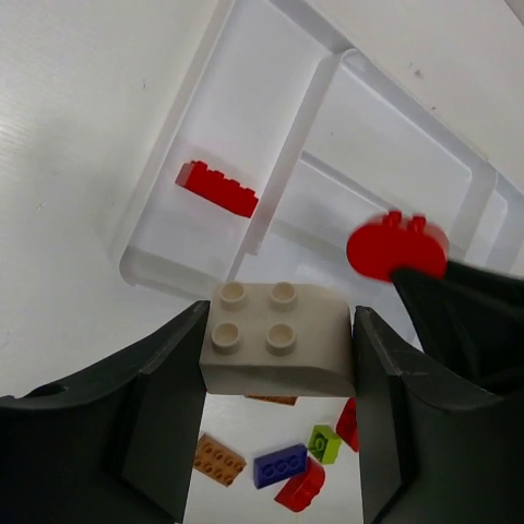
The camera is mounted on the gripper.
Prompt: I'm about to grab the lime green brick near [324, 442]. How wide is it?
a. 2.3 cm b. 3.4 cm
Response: b

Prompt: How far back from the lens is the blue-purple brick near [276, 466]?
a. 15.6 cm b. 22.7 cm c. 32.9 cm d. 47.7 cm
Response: d

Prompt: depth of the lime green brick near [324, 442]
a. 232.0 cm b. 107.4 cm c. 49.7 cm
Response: c

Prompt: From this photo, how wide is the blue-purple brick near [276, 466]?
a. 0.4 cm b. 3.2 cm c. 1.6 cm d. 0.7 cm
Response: b

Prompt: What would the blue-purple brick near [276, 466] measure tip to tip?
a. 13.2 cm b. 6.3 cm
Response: b

